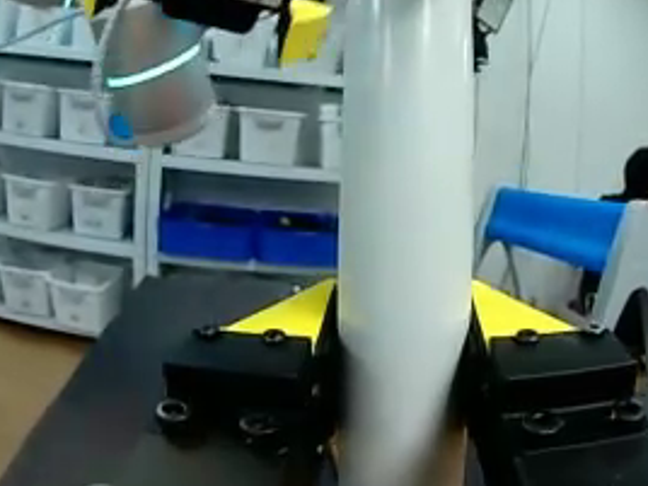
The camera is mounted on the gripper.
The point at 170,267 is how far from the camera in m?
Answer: 2.40 m
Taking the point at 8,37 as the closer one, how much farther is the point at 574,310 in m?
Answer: 0.68 m
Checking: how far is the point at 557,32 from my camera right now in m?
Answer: 2.76 m
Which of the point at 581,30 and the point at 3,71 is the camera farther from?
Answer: the point at 581,30
